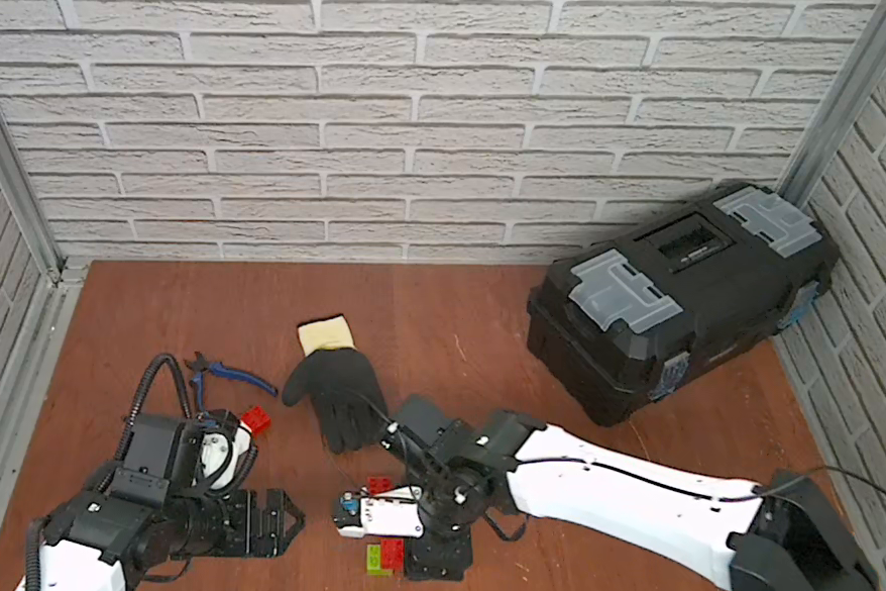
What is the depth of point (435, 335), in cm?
114.2
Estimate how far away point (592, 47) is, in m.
0.979
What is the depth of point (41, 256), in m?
1.228
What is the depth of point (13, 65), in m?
0.995
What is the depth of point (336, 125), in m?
1.069
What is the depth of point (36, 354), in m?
1.145
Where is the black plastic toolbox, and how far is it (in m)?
(626, 319), 0.925 m
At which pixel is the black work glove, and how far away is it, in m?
(337, 380), 1.079 m
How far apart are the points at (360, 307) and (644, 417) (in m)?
0.463
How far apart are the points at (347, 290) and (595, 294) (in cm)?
41.5
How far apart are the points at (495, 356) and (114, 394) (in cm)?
57.3
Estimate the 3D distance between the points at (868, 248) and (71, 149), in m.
1.143
